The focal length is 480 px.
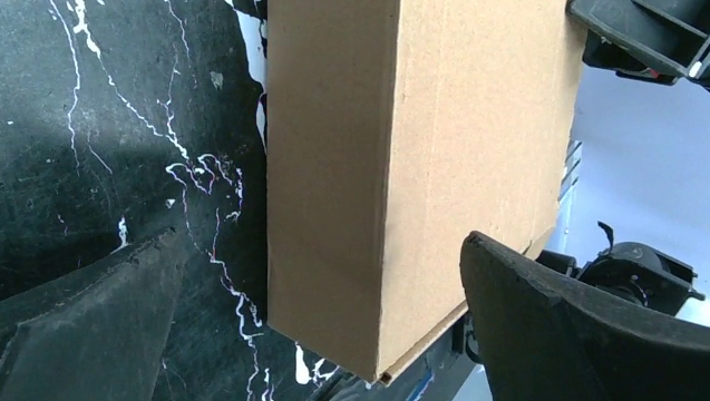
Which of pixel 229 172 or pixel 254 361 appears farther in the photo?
pixel 254 361

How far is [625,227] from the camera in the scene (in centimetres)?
68.4

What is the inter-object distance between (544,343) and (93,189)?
0.12 m

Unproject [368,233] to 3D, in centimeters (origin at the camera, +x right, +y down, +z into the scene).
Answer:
(0.4, 1.1, 16.3)

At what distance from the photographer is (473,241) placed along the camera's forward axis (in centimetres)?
14.2

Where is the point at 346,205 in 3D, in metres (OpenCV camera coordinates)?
(-0.003, 0.002, 0.165)

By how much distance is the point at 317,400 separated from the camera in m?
0.27

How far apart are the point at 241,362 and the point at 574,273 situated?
13.54 inches

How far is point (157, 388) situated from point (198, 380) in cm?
2.0

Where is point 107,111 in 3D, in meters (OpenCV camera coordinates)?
(-0.072, -0.026, 0.135)

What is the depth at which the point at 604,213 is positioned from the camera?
2.268 feet

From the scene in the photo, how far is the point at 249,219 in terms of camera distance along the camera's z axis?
192 millimetres

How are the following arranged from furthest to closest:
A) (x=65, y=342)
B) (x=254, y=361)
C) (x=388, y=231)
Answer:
(x=254, y=361), (x=388, y=231), (x=65, y=342)

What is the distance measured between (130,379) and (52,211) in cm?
5.3

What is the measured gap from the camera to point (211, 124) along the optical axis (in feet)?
0.55

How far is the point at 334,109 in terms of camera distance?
0.16m

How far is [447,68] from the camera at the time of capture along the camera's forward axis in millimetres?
171

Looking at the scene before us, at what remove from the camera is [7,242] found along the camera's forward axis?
12.0cm

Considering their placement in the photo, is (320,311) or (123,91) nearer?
(123,91)

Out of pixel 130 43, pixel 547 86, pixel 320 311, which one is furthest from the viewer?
pixel 547 86

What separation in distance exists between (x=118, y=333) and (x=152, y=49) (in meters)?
0.09

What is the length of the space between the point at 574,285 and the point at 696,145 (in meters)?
0.62
